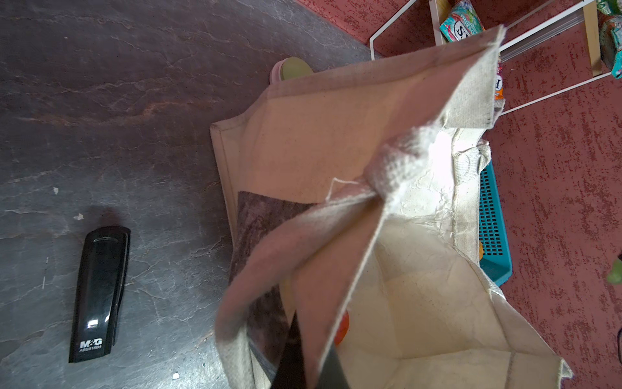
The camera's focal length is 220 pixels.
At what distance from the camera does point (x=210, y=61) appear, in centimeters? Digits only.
31.3
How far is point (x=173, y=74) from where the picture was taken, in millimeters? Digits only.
282
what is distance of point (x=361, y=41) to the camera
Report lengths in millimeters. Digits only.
567
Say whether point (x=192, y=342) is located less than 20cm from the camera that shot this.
No
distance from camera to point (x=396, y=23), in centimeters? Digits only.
53.4
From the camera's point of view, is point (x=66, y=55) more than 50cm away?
No
